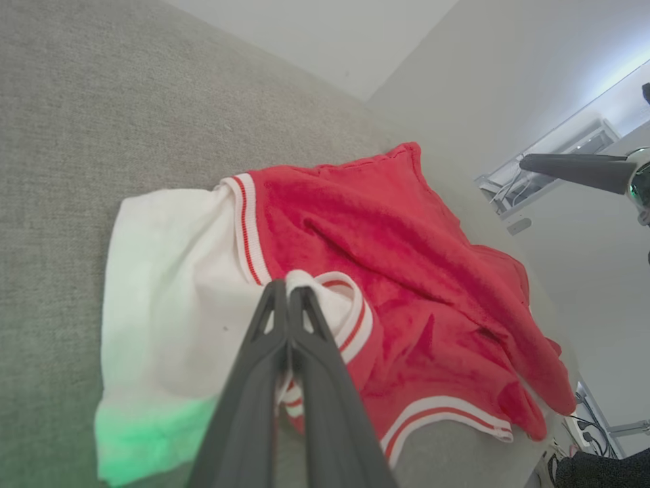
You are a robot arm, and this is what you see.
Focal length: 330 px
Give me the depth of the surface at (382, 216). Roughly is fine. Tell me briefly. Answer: It's 9 in away.
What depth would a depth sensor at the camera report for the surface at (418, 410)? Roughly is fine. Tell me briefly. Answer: 8 in, roughly.
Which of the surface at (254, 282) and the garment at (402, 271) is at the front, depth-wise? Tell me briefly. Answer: The surface at (254, 282), by the look of it.
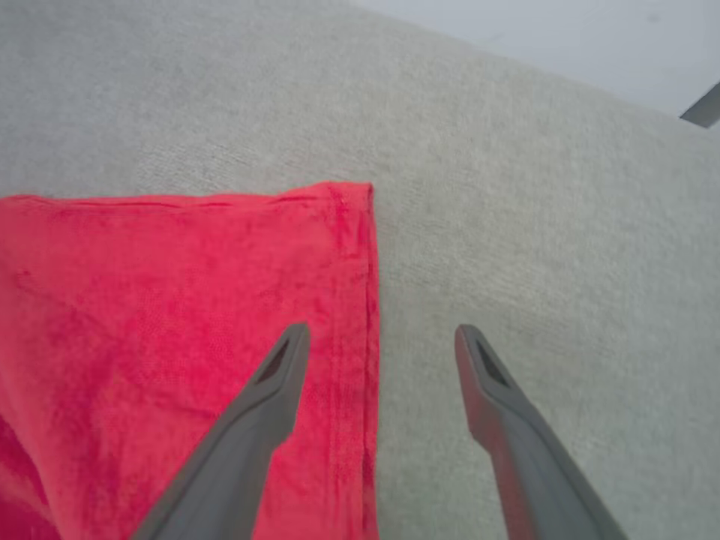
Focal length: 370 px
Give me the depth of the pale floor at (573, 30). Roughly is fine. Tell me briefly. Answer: It's 14 in away.
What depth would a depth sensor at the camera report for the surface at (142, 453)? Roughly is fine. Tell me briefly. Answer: 7 in, roughly.
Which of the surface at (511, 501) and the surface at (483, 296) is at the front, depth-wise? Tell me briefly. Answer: The surface at (511, 501), by the look of it.
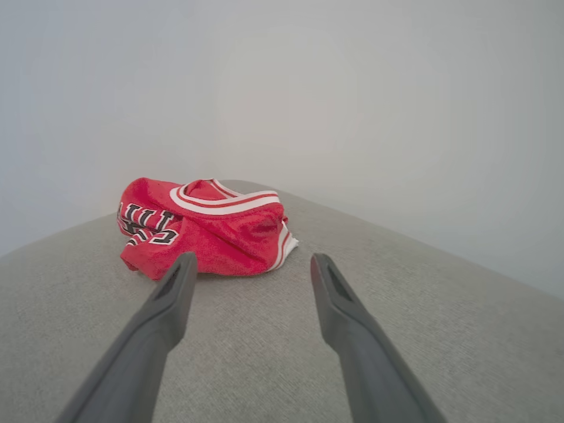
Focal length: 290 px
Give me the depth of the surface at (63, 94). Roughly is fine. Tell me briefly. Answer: It's 28 in away.
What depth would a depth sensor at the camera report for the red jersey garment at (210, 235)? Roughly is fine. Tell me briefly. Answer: 11 in, roughly.
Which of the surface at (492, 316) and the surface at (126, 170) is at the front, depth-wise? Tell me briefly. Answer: The surface at (492, 316), by the look of it.
